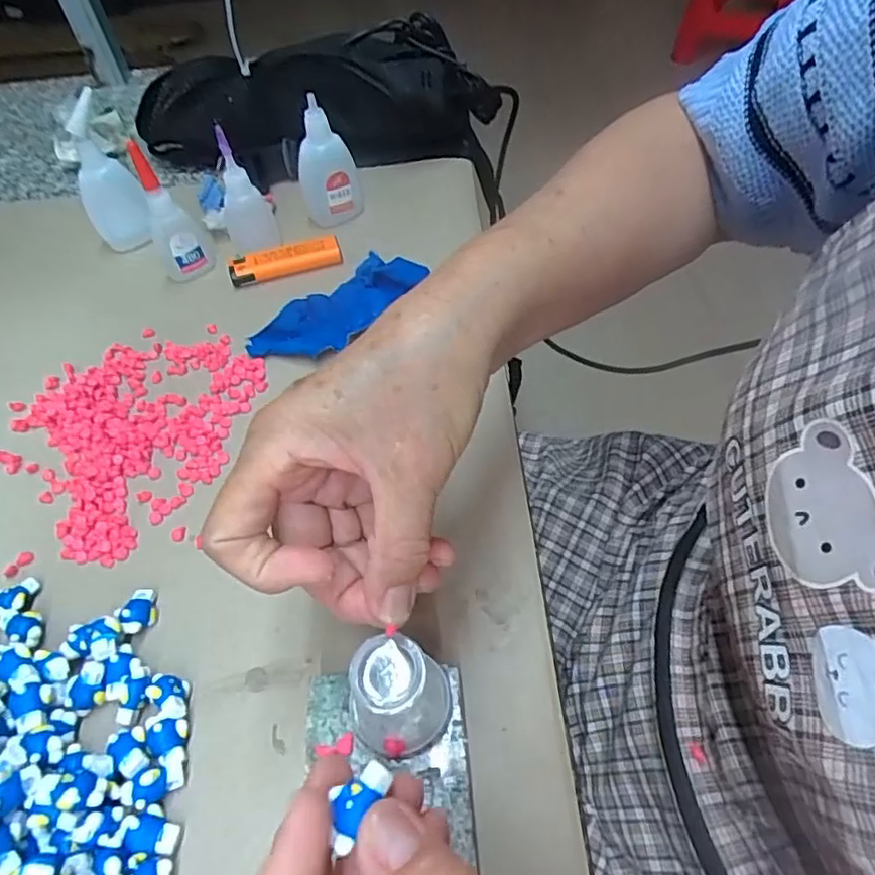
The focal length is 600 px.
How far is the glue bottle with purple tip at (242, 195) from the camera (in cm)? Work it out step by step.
Edges: (217, 124), (258, 252)
True size: about 9.5 cm
Size in pixels = sqrt((258 - 217)^2 + (252 - 124)^2) = 134 px
Distance = focal length * true size / size in pixels = 600 * 9.5 / 134 = 42.5 cm
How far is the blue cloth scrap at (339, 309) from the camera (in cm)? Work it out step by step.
Edges: (261, 357), (416, 263)
True size: about 11.9 cm
Size in pixels = sqrt((416 - 261)^2 + (357 - 263)^2) = 181 px
Distance = focal length * true size / size in pixels = 600 * 11.9 / 181 = 39.4 cm
